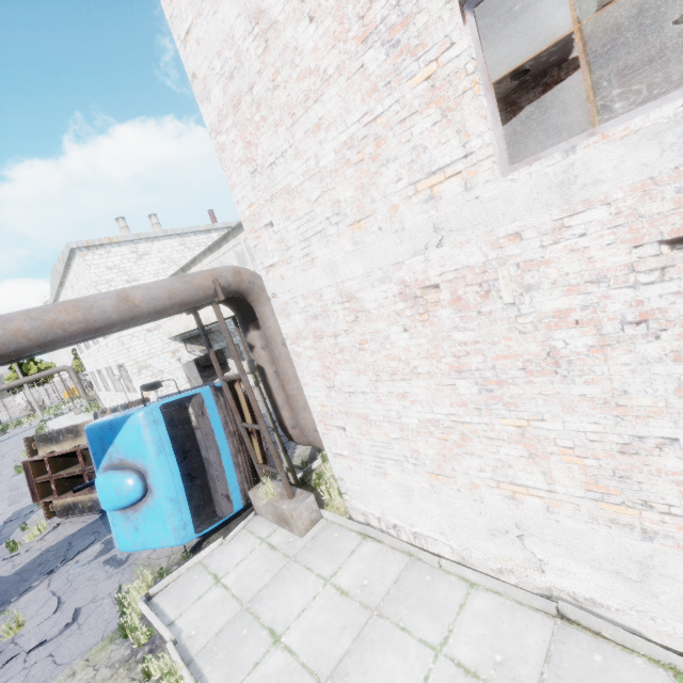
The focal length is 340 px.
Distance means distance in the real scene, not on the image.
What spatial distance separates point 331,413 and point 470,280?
340 cm

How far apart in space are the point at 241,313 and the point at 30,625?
7.38m

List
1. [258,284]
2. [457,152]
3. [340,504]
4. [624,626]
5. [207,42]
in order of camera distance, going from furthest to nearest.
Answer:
[340,504] > [258,284] > [207,42] > [624,626] > [457,152]

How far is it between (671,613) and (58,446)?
1407cm

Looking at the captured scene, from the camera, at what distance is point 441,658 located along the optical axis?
3.89m

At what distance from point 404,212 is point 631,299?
2143 millimetres

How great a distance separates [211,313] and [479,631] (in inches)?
621

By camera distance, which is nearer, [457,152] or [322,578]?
[457,152]

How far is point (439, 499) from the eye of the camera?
4836 mm

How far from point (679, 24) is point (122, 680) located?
1619 centimetres

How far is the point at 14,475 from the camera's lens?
1894 centimetres

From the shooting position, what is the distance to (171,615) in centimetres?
583

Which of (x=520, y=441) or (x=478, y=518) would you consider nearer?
(x=520, y=441)

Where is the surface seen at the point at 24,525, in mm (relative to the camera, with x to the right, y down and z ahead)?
(-10277, 5959, 11055)

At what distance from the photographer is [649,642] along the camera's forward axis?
3.34m

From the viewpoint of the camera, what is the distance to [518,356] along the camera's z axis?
3387 millimetres

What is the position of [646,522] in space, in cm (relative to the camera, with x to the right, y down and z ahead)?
(279, 166, 312)

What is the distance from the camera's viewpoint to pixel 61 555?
29.4 ft

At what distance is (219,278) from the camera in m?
6.14

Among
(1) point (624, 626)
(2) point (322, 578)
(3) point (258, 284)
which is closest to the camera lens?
(1) point (624, 626)

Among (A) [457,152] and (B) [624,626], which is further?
(B) [624,626]

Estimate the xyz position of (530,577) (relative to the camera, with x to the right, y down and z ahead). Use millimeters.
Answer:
(2344, 2926, 4227)

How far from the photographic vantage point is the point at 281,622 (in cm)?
502
